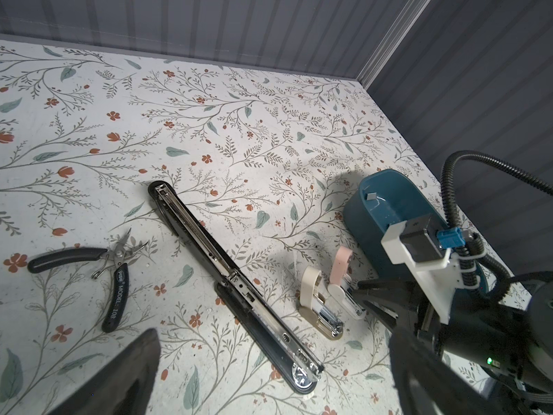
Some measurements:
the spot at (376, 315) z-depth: 29 cm
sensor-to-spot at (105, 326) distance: 21 cm
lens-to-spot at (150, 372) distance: 9 cm
